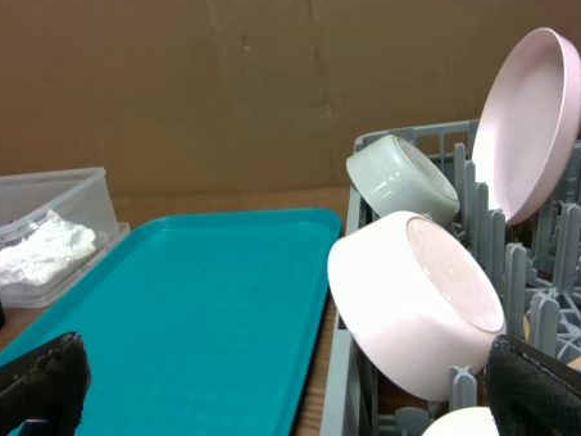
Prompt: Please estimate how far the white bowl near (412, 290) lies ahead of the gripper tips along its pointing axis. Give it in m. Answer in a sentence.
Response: The gripper's remaining advance to be level with the white bowl near (412, 290) is 0.108 m.

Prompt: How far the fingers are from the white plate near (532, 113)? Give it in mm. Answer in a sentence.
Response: From the end effector fingertips to the white plate near (532, 113) it is 397 mm.

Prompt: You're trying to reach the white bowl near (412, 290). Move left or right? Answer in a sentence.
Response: Aligning the TCP with the white bowl near (412, 290) requires a shift to the right.

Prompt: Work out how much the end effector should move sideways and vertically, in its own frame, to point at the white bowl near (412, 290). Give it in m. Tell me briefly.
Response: Move 0.066 m to the right and 0.061 m down.

